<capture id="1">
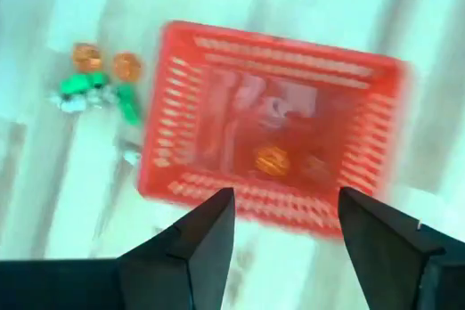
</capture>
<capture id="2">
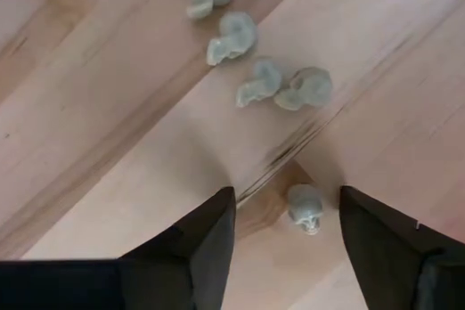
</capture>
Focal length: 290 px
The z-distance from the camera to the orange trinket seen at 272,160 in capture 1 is 23.3 cm.
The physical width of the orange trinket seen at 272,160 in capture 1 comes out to 2.7 cm.
